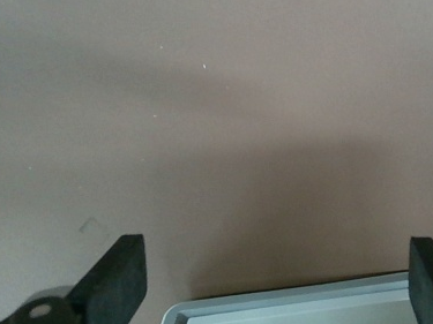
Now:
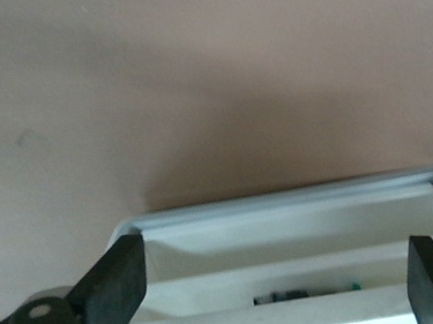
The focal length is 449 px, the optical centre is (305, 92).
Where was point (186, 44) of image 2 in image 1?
[240, 149]
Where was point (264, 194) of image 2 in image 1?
[302, 285]
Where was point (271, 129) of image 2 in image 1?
[312, 226]
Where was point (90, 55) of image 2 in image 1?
[154, 156]
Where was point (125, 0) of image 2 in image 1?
[189, 111]
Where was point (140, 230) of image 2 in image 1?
[186, 317]
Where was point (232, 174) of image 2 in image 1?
[273, 266]
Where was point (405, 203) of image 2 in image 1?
out of view
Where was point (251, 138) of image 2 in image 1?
[292, 234]
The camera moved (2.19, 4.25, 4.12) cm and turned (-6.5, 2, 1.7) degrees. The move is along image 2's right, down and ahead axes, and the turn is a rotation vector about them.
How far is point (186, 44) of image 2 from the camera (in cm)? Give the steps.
Match in image 1: (240, 149)
Lens distortion: small
Corrected for the turn = (240, 149) rotated by (6.5, -2, -1.7) degrees = (225, 100)
Shift in y = 100 - 44 = 56 px
Pixels from centre = 100 - 92 = 8 px
Depth = (focal length × move down - pixels from centre × move ahead) / shift = (449 × 4.25 - 8 × 4.12) / 56 = (1908.25 - 32.96) / 56 = 1875.29 / 56 = 33.5 cm
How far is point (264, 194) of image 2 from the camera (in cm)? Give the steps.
Match in image 1: (302, 285)
Lens distortion: small
Corrected for the turn = (302, 285) rotated by (6.5, -2, -1.7) degrees = (292, 228)
Shift in y = 228 - 194 = 34 px
Pixels from centre = 228 - 92 = 136 px
Depth = (focal length × move down - pixels from centre × move ahead) / shift = (449 × 4.25 - 136 × 4.12) / 34 = (1908.25 - 560.32) / 34 = 1347.93 / 34 = 39.6 cm
